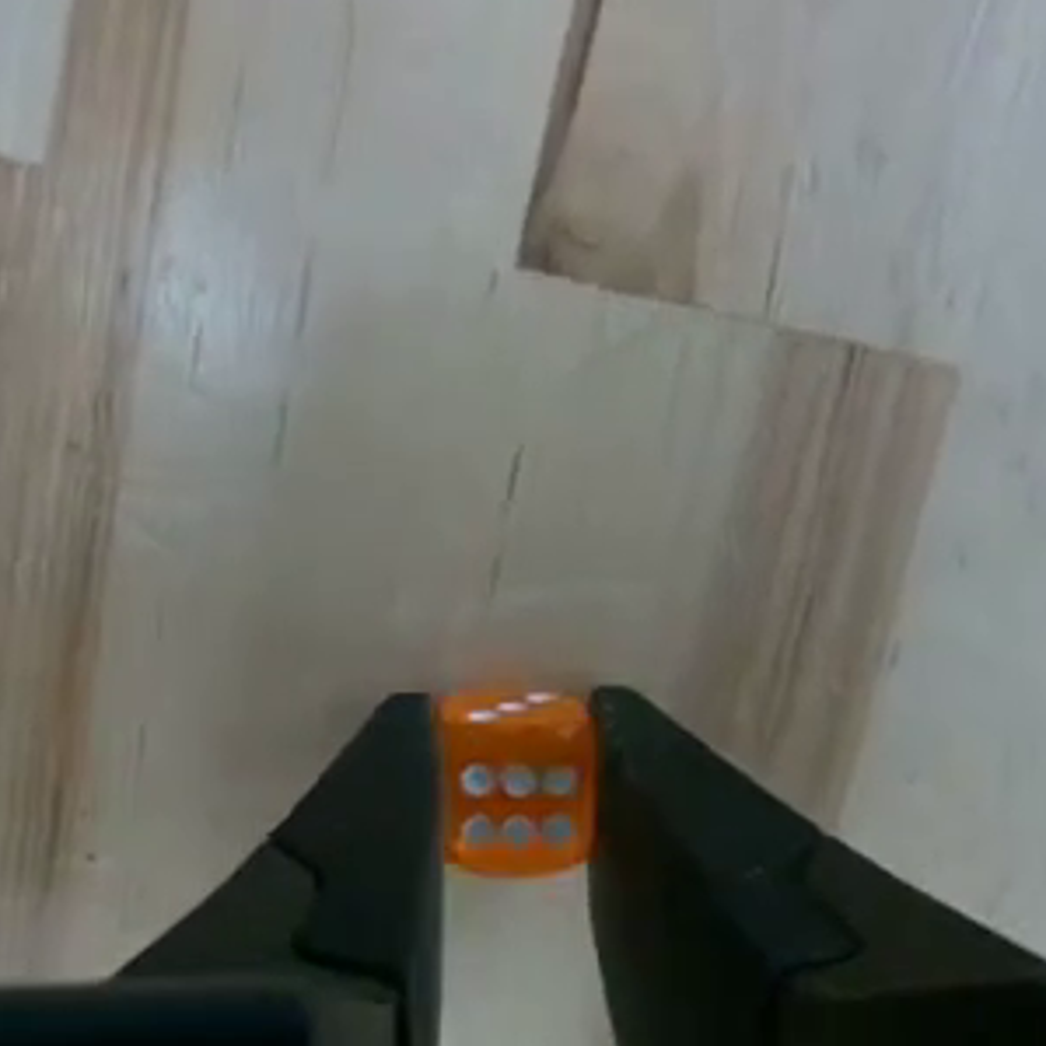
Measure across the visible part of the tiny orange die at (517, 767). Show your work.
Real span: about 1.6 cm
Opposite edges: (517, 694), (517, 876)
Apparent span = 876 - 694 = 182 px
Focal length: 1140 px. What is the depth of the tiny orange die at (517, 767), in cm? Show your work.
Distance = focal length * real span / apparent span = 1140 * 1.6 / 182 = 10.0 cm
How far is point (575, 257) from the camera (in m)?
0.105
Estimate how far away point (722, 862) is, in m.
0.071
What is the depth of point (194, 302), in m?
0.104
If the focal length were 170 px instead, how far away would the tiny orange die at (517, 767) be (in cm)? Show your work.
Distance = focal length * real span / apparent span = 170 * 1.6 / 182 = 1.5 cm
